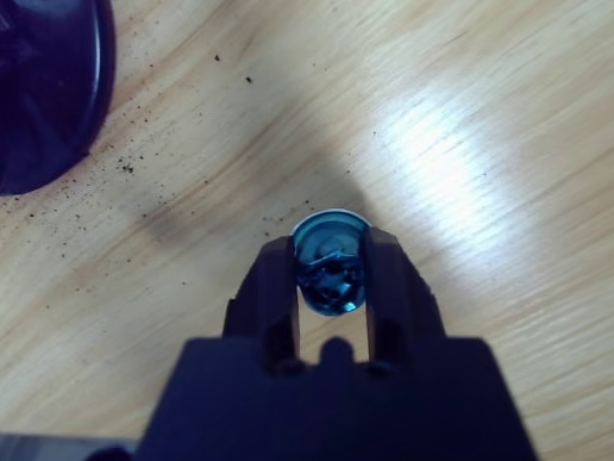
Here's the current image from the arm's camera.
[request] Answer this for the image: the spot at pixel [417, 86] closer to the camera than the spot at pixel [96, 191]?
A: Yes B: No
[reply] A
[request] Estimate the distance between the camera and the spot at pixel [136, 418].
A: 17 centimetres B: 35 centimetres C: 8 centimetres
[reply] A
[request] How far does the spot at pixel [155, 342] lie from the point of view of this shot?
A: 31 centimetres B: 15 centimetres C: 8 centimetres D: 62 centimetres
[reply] B
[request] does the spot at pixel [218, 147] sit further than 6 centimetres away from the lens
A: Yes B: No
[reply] A
